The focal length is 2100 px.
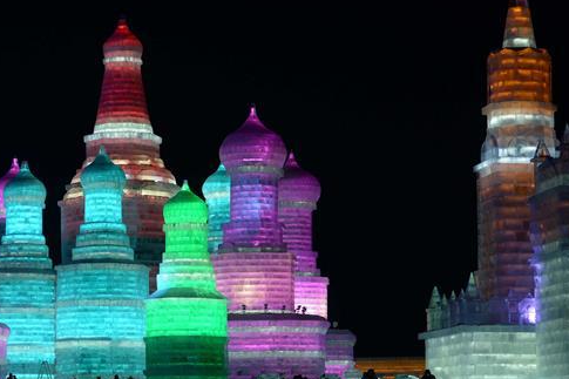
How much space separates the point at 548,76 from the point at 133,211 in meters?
22.9

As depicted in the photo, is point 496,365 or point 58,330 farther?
point 58,330

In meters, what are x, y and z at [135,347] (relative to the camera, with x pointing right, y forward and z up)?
(-4.91, 69.04, -5.22)

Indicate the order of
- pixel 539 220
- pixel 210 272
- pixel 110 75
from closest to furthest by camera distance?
pixel 539 220 < pixel 210 272 < pixel 110 75

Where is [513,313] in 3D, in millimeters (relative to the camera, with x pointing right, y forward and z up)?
(5872, 54102, -3195)

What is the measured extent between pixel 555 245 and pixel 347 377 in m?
7.08

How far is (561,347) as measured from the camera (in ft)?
161

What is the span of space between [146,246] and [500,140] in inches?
904

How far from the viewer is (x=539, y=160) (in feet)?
172

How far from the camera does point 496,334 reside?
175 ft

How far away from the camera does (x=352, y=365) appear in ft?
245

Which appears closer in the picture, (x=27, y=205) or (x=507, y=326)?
(x=507, y=326)

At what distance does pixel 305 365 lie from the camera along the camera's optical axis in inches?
2713

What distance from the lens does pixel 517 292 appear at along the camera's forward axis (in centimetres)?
5490

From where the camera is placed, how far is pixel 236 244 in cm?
6909

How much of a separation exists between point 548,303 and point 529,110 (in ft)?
24.4

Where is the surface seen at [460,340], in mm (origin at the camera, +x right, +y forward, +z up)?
(4515, 54009, -3886)

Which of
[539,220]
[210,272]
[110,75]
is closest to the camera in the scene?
[539,220]

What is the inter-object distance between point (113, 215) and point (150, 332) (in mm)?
8464

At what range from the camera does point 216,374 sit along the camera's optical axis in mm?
62534

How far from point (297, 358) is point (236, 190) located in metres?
5.93

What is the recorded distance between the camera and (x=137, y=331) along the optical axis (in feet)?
226
